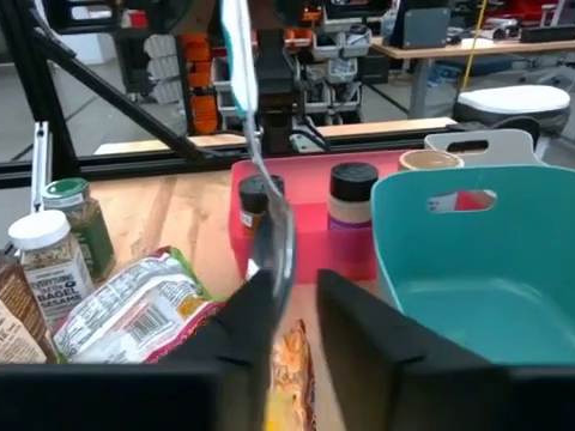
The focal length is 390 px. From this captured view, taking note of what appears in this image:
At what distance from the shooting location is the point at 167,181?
0.633 metres

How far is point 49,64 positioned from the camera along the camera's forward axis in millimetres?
558

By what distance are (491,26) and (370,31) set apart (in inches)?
35.89

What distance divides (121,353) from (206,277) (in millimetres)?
145

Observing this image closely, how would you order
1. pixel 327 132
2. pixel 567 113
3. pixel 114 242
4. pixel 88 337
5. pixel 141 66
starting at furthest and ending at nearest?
1. pixel 141 66
2. pixel 567 113
3. pixel 327 132
4. pixel 114 242
5. pixel 88 337

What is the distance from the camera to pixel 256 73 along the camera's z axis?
58.6 centimetres

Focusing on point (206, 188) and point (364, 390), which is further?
point (206, 188)

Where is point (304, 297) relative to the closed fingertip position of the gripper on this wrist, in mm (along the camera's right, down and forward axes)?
(15, 63, 278)

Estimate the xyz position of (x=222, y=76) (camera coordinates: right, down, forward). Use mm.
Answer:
(-386, -817, 2242)

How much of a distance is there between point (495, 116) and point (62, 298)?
1.927m

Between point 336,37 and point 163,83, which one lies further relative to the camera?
point 163,83

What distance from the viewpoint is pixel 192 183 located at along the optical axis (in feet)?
2.037

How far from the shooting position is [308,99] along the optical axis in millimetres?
2328

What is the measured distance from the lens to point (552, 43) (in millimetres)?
2187

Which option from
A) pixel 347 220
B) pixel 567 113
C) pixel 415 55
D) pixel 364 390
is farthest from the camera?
pixel 415 55

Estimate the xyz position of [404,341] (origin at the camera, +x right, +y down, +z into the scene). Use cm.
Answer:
(1.9, 2.1, 6.6)

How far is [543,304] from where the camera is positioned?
0.362 metres

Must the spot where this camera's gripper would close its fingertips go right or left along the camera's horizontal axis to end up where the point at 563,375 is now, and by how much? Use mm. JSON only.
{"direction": "right", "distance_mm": 23}

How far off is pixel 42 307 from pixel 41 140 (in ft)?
1.146

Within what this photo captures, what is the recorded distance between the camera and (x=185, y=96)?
251.6 cm

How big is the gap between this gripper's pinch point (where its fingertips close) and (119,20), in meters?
0.195

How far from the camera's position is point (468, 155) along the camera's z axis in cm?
55.1

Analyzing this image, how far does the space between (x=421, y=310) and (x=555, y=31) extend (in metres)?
2.553

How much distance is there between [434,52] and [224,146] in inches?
71.66

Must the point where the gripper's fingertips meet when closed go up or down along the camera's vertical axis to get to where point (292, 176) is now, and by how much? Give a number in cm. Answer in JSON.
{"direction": "up", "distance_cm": 7.2}

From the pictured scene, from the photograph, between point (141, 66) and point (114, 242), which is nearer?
point (114, 242)

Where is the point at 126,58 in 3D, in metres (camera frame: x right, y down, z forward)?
(-1.471, -1.436, 3.409)
